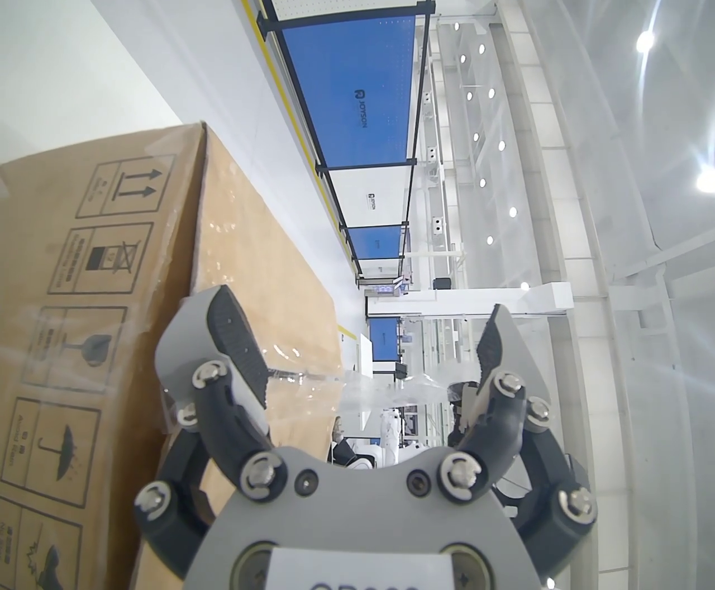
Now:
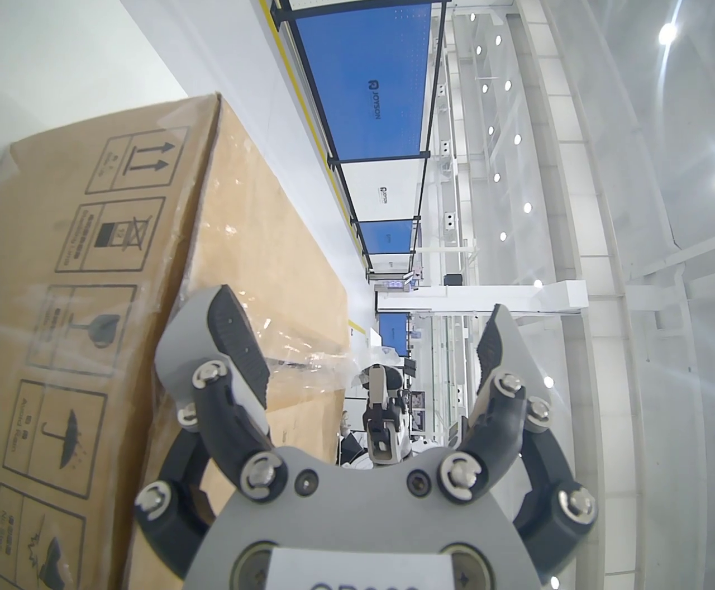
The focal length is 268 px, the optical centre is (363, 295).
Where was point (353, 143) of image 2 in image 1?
[341, 150]
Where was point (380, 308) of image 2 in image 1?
[370, 313]
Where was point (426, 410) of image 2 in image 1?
[418, 414]
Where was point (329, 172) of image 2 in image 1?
[318, 179]
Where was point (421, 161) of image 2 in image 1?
[408, 167]
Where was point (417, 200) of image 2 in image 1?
[405, 206]
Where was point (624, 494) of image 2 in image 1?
[615, 492]
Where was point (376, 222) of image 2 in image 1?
[365, 227]
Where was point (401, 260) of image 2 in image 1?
[391, 264]
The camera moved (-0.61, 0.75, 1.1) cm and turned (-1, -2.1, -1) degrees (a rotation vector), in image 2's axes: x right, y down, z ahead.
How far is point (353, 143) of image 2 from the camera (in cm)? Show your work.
Same point in image 1: (341, 150)
Lens distortion: small
With the camera's turn undone = (341, 150) rotated by (1, 2.1, 1) degrees = (353, 144)
Parallax in y = 144 - 143 = 1 px, too small to triangulate
Depth by eye ≈ 273.4 cm
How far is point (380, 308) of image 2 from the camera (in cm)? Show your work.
Same point in image 1: (370, 313)
Lens distortion: small
With the camera's turn undone = (370, 313) rotated by (1, 2.1, 1) degrees = (380, 309)
Parallax in y = 309 - 308 = 1 px, too small to triangulate
Depth by eye ≈ 720.6 cm
